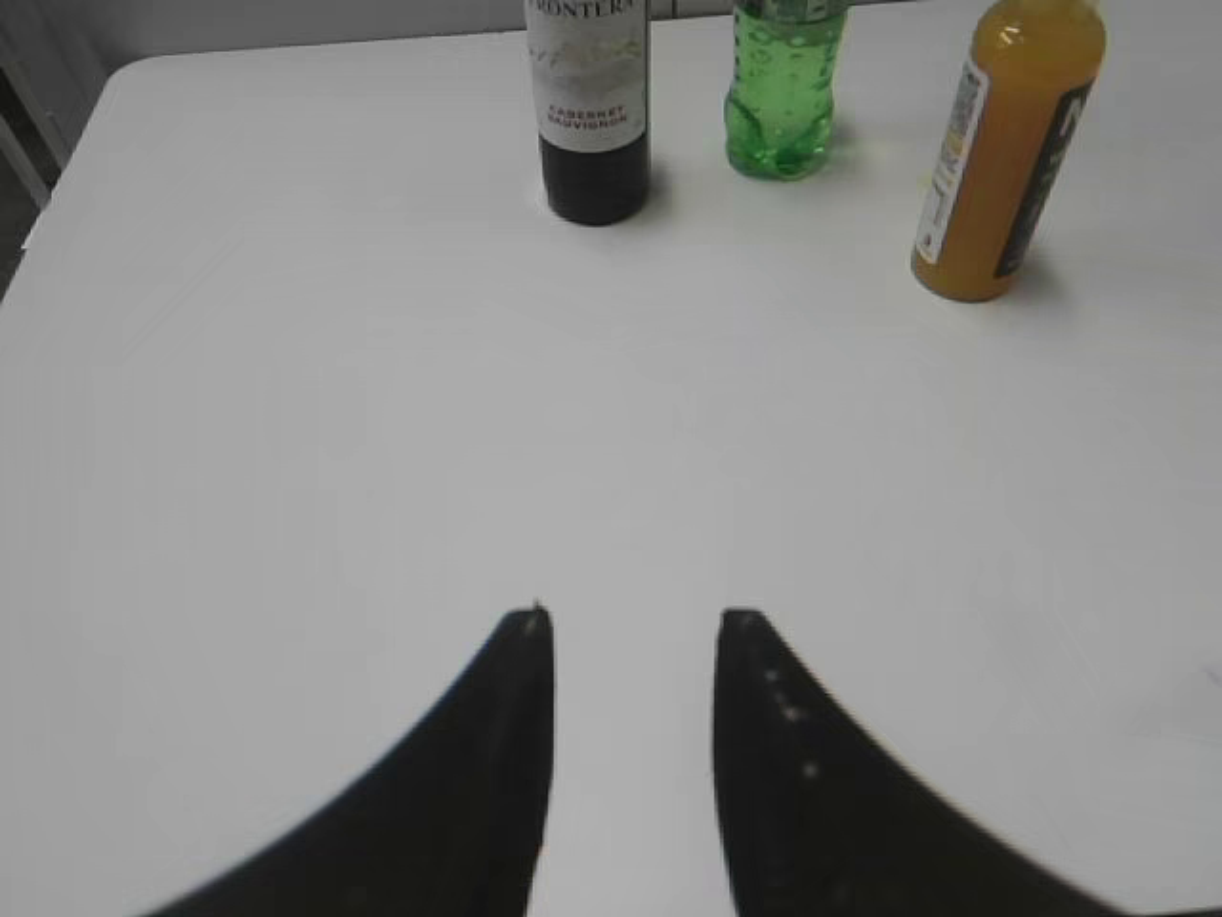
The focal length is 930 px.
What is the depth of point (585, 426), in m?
0.45
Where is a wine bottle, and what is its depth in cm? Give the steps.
Position in the image: (589, 115)
Endpoints: (537, 113), (648, 113)
Apparent span = 648 - 537 = 111 px
True span ~ 6.0 cm
Distance = focal length * true span / apparent span = 930 * 6.0 / 111 = 50.3 cm
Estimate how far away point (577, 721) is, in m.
0.35
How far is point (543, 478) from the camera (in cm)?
42.8
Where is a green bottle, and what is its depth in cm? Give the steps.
Position in the image: (783, 86)
Endpoints: (730, 82), (832, 93)
Apparent span = sqrt((832 - 730)**2 + (93 - 82)**2) = 103 px
True span ~ 5.8 cm
Distance = focal length * true span / apparent span = 930 * 5.8 / 103 = 52.4 cm
